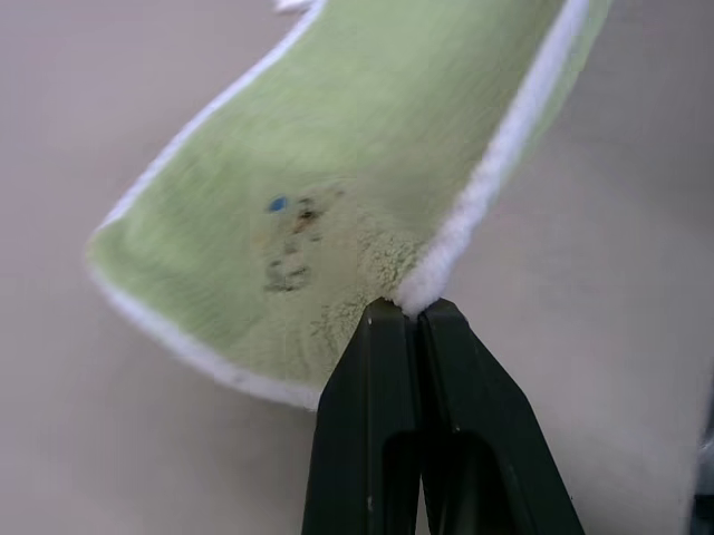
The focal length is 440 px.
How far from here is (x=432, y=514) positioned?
0.070 meters

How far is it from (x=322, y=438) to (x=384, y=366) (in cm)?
1.4

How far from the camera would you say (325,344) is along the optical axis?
0.111 metres

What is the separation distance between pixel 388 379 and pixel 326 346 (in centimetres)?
4.6

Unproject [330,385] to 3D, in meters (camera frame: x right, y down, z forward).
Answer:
(-0.004, 0.018, 0.067)

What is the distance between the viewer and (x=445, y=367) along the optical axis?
0.068 metres

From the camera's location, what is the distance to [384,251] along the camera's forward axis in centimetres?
10.4

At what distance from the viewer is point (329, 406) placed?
64 mm

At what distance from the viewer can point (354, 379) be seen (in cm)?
6.7

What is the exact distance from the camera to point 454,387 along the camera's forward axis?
0.215ft

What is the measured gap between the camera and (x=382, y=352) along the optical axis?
7.0 cm

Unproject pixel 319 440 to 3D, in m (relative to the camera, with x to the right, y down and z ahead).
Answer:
(-0.005, 0.024, 0.060)

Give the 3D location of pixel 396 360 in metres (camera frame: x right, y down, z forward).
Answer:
(0.006, 0.014, 0.069)

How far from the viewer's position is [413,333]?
0.079 meters
